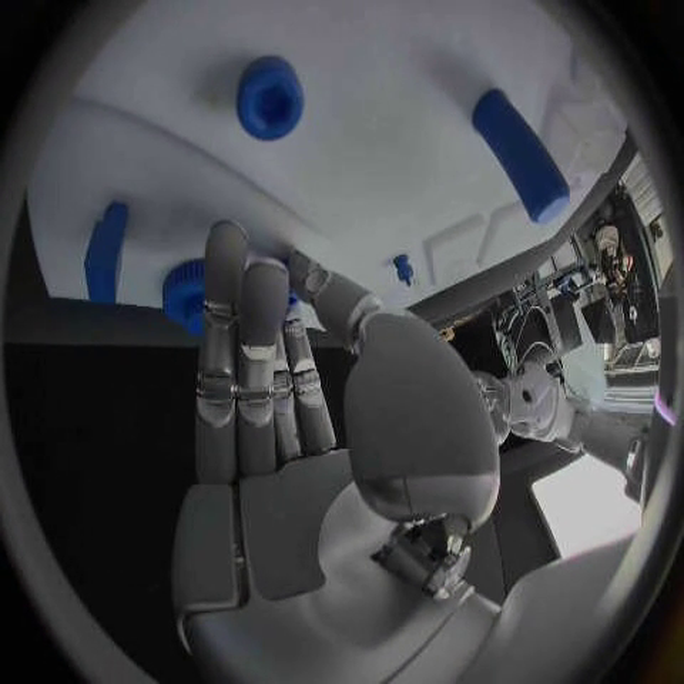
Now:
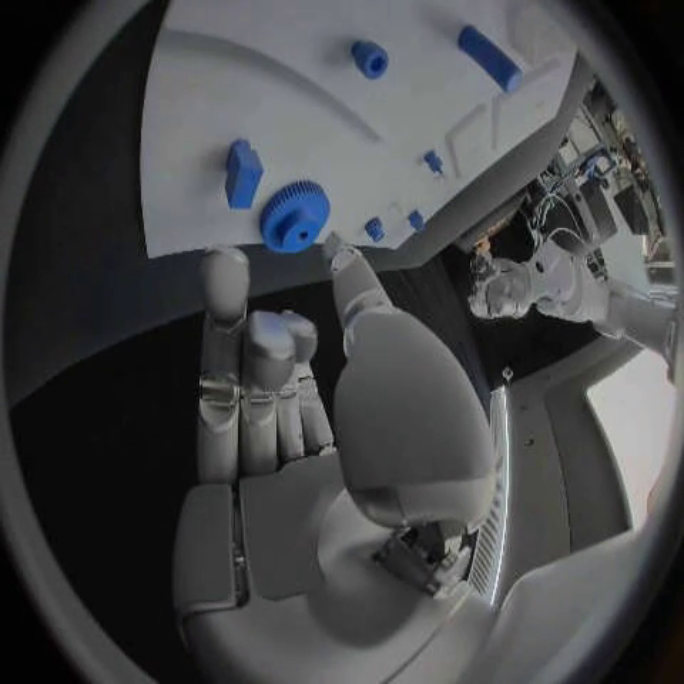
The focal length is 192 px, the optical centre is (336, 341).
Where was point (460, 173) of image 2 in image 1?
[434, 281]
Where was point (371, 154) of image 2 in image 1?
[314, 245]
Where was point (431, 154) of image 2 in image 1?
[401, 258]
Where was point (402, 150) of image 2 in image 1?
[361, 247]
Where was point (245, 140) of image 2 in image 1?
[124, 201]
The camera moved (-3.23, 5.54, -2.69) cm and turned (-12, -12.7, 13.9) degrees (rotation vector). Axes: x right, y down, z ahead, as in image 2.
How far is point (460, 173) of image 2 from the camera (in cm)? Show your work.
In image 1: (434, 281)
Lens distortion: too large to triangulate
Depth by eye ≈ 18.9 cm
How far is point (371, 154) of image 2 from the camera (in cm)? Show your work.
In image 1: (314, 245)
Lens distortion: too large to triangulate
Depth by eye ≈ 12.8 cm
